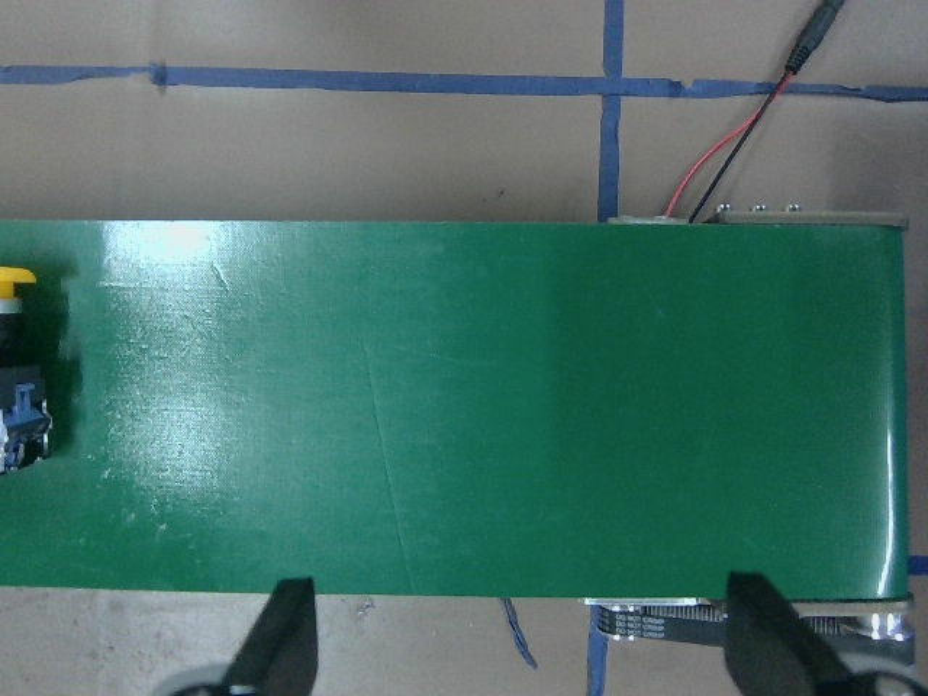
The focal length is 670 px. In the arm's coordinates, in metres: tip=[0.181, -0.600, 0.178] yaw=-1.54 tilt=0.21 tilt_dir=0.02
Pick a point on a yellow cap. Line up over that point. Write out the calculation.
Yellow cap: at (10, 276)
Where the gripper would land: (500, 523)
Gap right in the picture ≈ -0.193 m
Gap up in the picture ≈ 0.103 m
Picture right, in the arm's axes = (cos(yaw), sin(yaw)) = (cos(-1.54), sin(-1.54)) = (0.031, -1.000)
Picture up, in the arm's axes = (-sin(yaw), cos(yaw)) = (1.000, 0.031)
Move = gap right × picture right + gap up × picture up = -0.193 × (0.031, -1.000) + 0.103 × (1.000, 0.031) = (0.097, 0.196) m
New position = tip + move = (0.181, -0.600) + (0.097, 0.196) = (0.278, -0.404) m
Length of the move = √(0.097² + 0.196²) = 0.219 m
Lined up before moving (within 0.02 m)? 0.219 ≥ 0.02, so no
